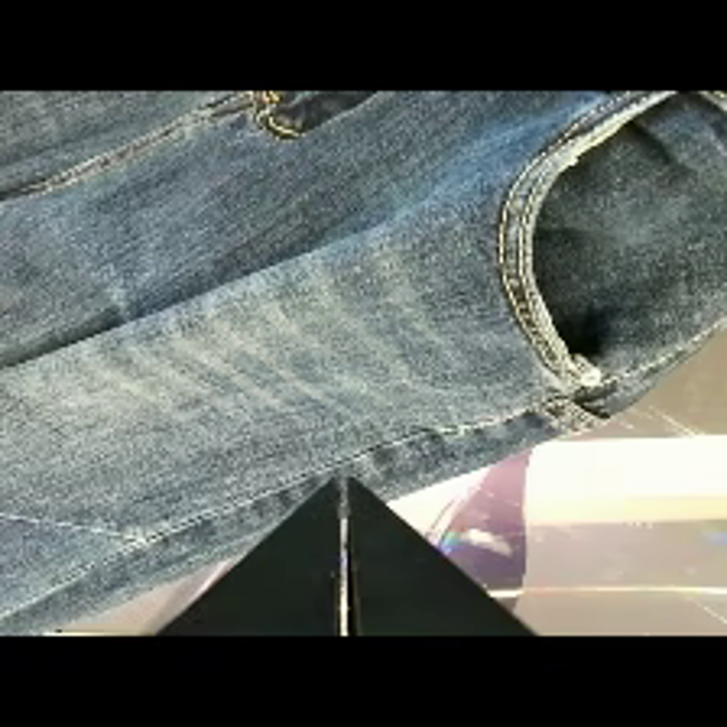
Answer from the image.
> Pixel 384,543: more than 6 centimeters from the lens or not?
yes
> Which lies at a shorter distance from the camera: pixel 335,546 or pixel 702,449?
pixel 335,546
> what is distance of pixel 676,543 to the camera
32.5 centimeters
> Depth of pixel 696,365 from the viewer?
30.2 centimeters
> What's the depth to pixel 621,504?
32.6 centimeters
> Length of the straight line joining pixel 384,543 and pixel 702,449?
23.5 centimeters
> please estimate depth for pixel 679,462
31.4 centimeters
